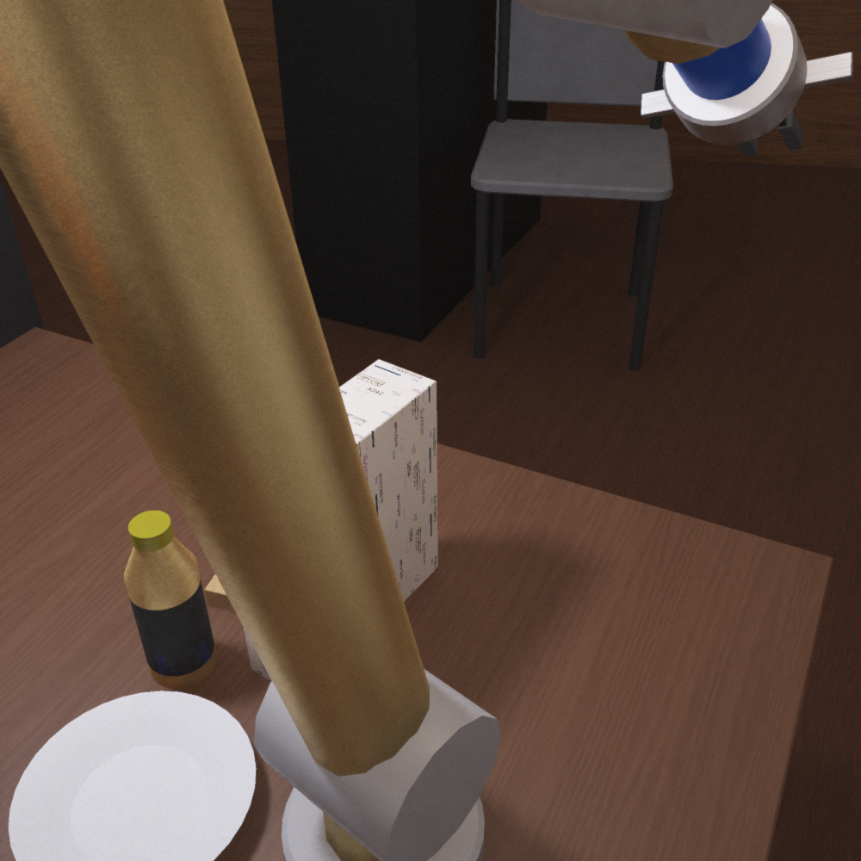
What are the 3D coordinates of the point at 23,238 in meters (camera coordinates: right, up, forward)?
(-1.259, 0.595, 2.946)

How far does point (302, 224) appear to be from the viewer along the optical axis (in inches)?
93.75

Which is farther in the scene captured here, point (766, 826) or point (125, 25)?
point (766, 826)

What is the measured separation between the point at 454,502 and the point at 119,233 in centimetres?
68.4

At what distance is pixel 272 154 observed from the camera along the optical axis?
351.0cm

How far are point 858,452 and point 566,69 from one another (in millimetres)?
1121

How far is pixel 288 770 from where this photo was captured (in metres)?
0.559

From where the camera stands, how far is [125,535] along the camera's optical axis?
2.952 ft

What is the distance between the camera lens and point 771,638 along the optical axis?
791mm

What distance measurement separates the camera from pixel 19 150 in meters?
0.257

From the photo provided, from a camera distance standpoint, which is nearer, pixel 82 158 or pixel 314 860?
pixel 82 158

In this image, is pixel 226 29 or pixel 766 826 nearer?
pixel 226 29

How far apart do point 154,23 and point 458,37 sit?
6.808 ft

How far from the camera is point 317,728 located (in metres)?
0.489

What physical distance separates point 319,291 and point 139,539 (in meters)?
1.855

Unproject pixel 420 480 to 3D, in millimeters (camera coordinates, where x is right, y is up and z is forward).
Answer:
(-8, -40, 776)

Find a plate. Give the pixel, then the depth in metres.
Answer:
(136, 783), 0.682 metres

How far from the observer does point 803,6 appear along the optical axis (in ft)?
10.095
